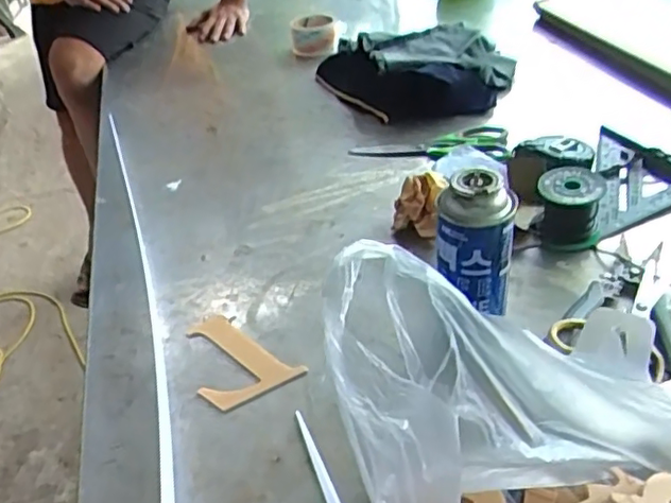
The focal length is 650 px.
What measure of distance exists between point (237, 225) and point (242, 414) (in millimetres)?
313

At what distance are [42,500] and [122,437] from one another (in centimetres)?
98.3

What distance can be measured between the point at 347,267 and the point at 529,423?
186mm

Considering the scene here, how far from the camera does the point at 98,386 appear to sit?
2.056ft

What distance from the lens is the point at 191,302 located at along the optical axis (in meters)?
0.72

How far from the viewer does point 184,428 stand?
58.0cm

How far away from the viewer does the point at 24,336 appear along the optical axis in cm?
178.5

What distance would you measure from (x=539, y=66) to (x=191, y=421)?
898 millimetres

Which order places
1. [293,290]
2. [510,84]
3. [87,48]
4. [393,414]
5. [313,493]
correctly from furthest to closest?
[87,48], [510,84], [293,290], [313,493], [393,414]

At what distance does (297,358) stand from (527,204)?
0.34 metres

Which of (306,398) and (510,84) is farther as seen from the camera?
(510,84)

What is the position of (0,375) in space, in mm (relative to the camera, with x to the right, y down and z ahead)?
(-863, 319, 1660)

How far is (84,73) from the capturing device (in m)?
1.25

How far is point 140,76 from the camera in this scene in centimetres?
131.5

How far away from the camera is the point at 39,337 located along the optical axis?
178.7cm

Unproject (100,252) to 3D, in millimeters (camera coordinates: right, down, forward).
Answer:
(-304, 1, 832)

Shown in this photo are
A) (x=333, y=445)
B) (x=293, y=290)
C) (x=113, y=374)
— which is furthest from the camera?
(x=293, y=290)

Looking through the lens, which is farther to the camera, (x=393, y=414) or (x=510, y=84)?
(x=510, y=84)

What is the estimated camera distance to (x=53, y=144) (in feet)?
8.69

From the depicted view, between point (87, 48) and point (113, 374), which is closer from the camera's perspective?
point (113, 374)

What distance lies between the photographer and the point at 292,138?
103.4cm

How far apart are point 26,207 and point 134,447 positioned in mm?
1900

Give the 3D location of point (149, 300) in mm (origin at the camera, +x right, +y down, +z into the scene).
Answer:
(-205, 54, 711)
